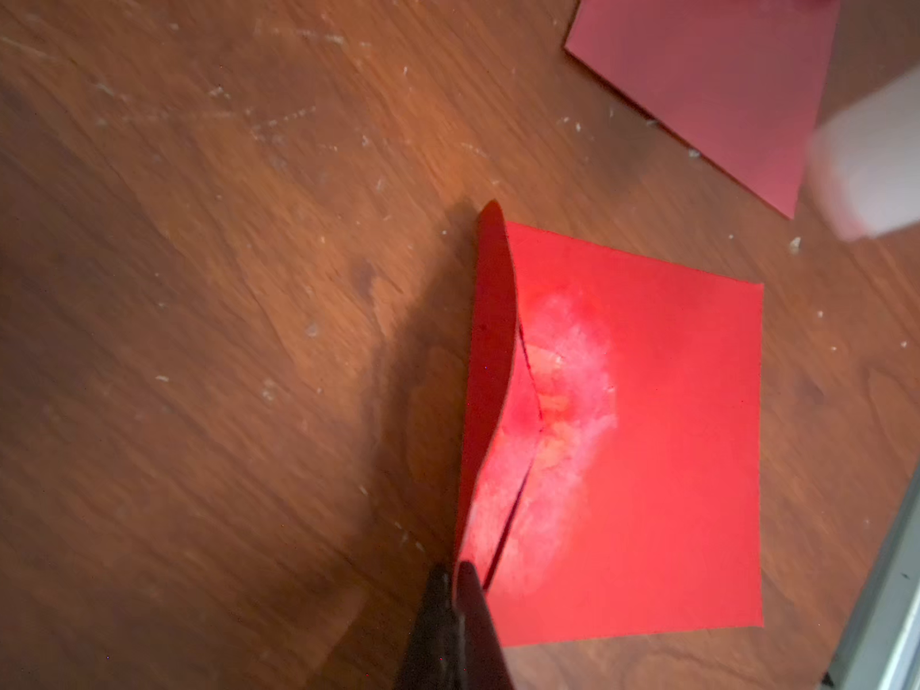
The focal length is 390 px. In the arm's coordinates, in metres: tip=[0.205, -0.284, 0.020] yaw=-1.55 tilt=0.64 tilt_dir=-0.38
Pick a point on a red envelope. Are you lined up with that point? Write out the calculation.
Red envelope: pixel (606, 535)
Going straight down, the gripper lands at: (443, 558)
Error right in the image ≈ 0.050 m
Error up in the image ≈ 0.001 m
Image right, in the arm's axes = (cos(yaw), sin(yaw)) = (cos(-1.55), sin(-1.55)) = (0.021, -1.000)
Image up, in the arm's axes = (-sin(yaw), cos(yaw)) = (1.000, 0.021)
Move = error right × image right + error up × image up = 0.050 × (0.021, -1.000) + 0.001 × (1.000, 0.021) = (0.002, -0.050) m
New position = tip + move = (0.205, -0.284) + (0.002, -0.050) = (0.207, -0.334) m
Length of the move = √(0.002² + (-0.050)²) = 0.050 m
Lined up (within 0.02 m)? 0.050 ≥ 0.02, so no
